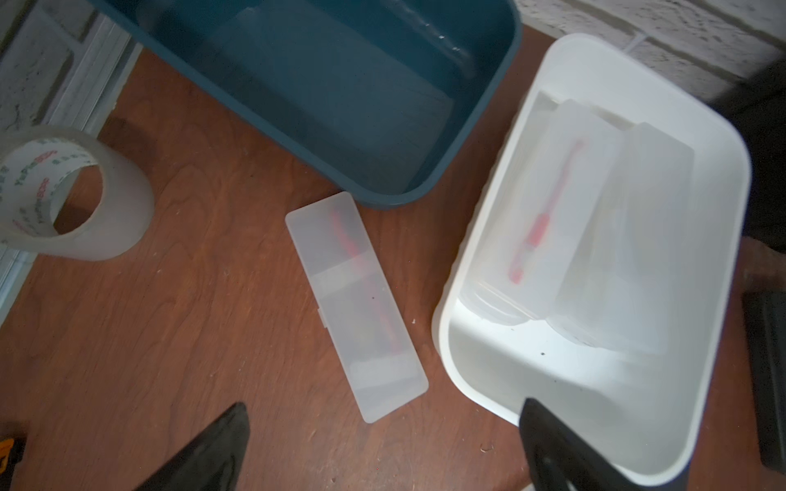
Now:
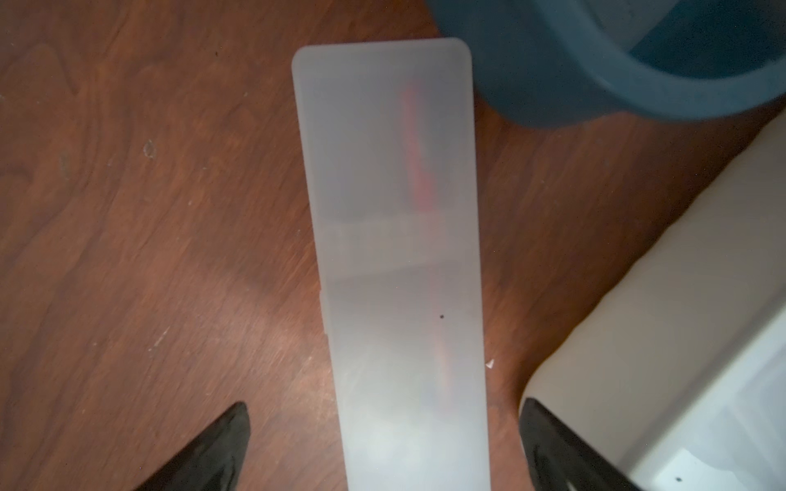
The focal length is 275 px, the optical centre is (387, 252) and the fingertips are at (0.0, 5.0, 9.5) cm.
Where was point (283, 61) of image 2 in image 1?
[278, 218]
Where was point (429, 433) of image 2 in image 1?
[387, 360]
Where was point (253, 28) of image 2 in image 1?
[263, 209]
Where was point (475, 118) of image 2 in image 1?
[361, 215]
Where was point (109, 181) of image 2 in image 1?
[210, 291]
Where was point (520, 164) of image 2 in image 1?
[393, 224]
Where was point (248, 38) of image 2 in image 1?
[262, 214]
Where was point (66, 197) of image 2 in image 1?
[191, 305]
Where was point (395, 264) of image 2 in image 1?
[348, 284]
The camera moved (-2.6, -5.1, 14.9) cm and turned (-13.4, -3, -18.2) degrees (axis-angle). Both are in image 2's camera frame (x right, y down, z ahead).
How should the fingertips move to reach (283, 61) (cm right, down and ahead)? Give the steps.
Match in image 1: (278, 218)
Lens distortion: small, but non-square pixels can throw off triangulation
Depth ~ 12.4 cm
Right of the camera ~ -4.6 cm
Down from the camera ~ -8.1 cm
From the fingertips = (right, down, depth) - fingertips = (-4.6, -8.1, 12.4) - (0.0, 5.0, 9.5) = (-4.6, -13.1, 2.9) cm
Between the fingers? no
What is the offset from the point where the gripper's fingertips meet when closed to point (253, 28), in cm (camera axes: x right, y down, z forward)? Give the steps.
Match in image 1: (263, 209)
Lens distortion: small, but non-square pixels can throw off triangulation
Depth ~ 12.1 cm
Right of the camera ~ -5.9 cm
Down from the camera ~ -9.3 cm
From the fingertips = (right, down, depth) - fingertips = (-5.9, -9.3, 12.1) - (0.0, 5.0, 9.5) = (-5.9, -14.3, 2.6) cm
Between the fingers? no
